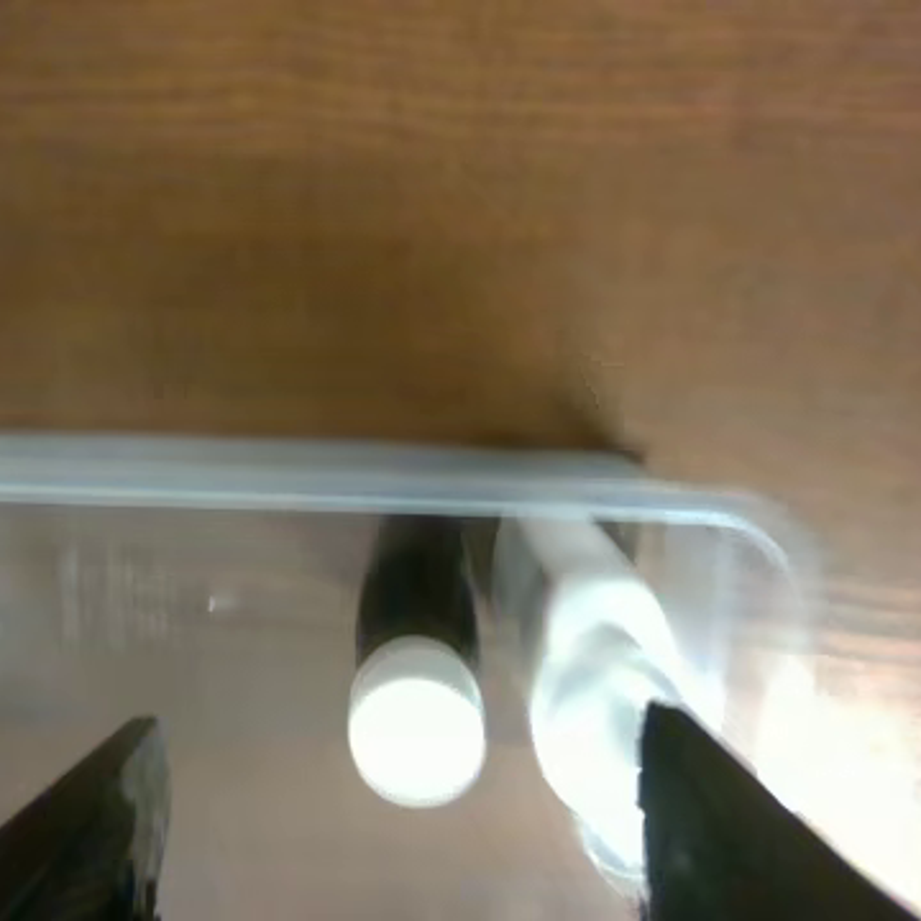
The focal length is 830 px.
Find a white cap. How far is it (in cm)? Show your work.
Pixel: (415, 692)
Edges: (417, 638), (417, 807)
Size in the image = 807 - 638 = 169 px
Real size ~ 3.7 cm
Depth = focal length * real size / size in the image = 830 * 3.7 / 169 = 18.2 cm
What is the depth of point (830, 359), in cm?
27.3
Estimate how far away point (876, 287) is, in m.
0.268
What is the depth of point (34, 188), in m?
0.276
